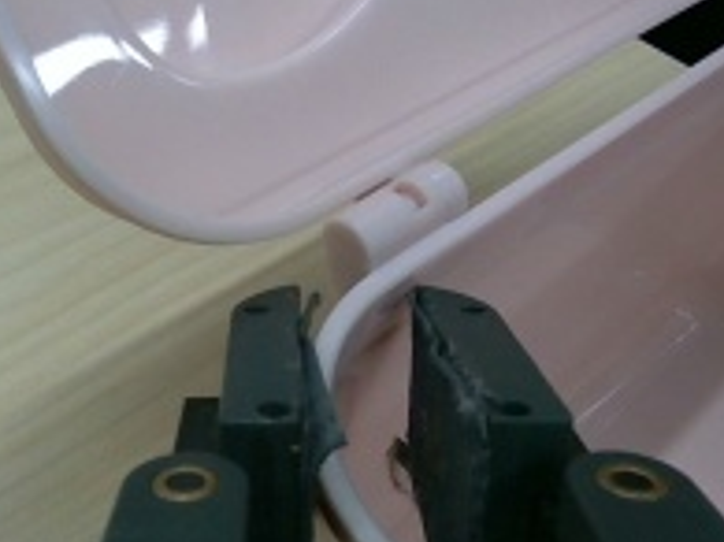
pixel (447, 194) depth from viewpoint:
11.7 cm
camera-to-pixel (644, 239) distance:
19.9 cm
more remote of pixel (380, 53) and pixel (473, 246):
pixel (380, 53)
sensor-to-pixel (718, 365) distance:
26.8 cm
